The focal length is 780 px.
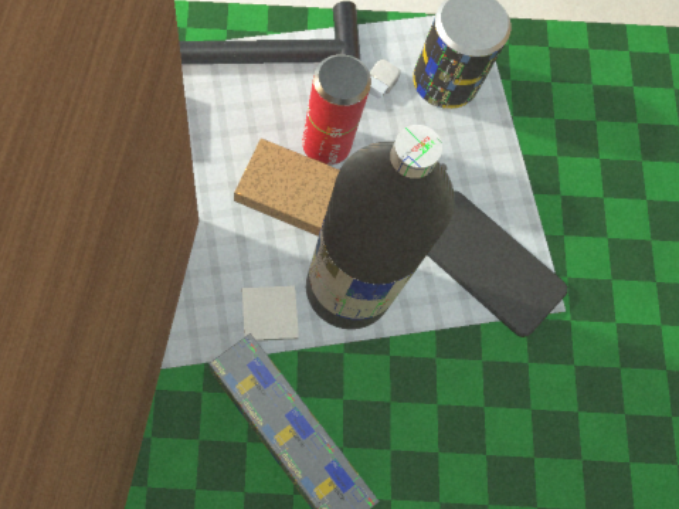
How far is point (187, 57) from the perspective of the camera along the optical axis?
2.746ft

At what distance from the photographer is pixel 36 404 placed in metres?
0.346

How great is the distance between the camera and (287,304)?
77.4 centimetres

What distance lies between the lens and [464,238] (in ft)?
2.692

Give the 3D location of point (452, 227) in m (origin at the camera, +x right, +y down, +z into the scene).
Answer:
(0.115, -0.027, 0.823)

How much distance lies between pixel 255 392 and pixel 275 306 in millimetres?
97

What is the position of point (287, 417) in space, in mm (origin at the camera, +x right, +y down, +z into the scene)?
(-48, 148, 706)

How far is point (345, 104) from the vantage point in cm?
71.5

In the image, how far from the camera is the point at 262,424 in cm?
70.1

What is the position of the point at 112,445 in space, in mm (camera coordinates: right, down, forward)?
(-169, 144, 568)

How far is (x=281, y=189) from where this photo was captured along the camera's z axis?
31.29 inches

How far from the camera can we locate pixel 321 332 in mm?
777

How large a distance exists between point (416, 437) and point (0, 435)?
508 mm

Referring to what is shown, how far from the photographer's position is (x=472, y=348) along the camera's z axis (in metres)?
0.793
